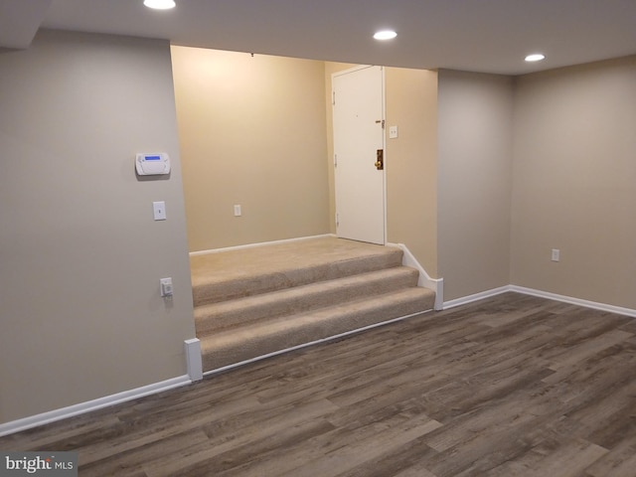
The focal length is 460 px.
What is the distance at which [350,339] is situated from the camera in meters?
3.87

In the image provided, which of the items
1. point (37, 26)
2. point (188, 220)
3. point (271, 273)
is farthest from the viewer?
point (188, 220)

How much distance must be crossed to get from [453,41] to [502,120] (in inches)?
74.0

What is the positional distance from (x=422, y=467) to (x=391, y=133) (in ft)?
10.8

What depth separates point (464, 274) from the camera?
467 cm

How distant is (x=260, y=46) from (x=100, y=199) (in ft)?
4.65

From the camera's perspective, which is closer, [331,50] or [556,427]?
[556,427]

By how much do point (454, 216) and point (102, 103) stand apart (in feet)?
10.4

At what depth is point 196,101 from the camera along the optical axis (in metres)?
4.66

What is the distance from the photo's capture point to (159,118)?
2932 millimetres

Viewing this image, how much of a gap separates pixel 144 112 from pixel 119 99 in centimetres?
15

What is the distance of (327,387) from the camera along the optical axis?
3.06 m

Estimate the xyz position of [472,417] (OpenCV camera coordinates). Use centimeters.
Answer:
(88, 102, 264)

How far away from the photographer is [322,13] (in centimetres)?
242

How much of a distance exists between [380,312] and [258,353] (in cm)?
122

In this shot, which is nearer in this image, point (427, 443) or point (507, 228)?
point (427, 443)

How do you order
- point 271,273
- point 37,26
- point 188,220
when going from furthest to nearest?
point 188,220 > point 271,273 > point 37,26

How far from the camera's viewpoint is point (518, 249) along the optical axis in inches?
196

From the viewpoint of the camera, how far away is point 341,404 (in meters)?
2.82

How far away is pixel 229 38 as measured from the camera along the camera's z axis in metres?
2.86

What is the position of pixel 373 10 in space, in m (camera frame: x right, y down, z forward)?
(0.28, -1.18, 2.40)

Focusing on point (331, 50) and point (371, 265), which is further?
point (371, 265)

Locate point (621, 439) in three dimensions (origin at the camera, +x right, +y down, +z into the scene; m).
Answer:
(1.56, 1.03, 2.38)
